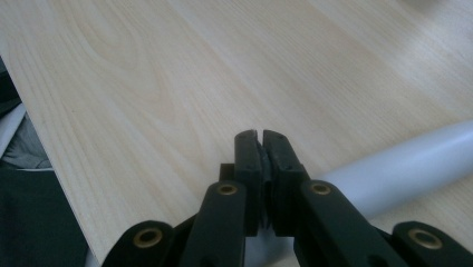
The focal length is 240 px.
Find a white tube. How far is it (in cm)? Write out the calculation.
Location: (392, 176)
Opposite edges: (394, 146), (414, 196)
Size in the image = √((414 - 394)² + (196 - 146)²) = 54 px
Real size ≈ 2.4 cm
Distance = focal length × real size / size in the image = 240 × 2.4 / 54 = 10.7 cm
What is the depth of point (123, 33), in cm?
16.1
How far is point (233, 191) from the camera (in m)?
0.07
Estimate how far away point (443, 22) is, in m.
0.17
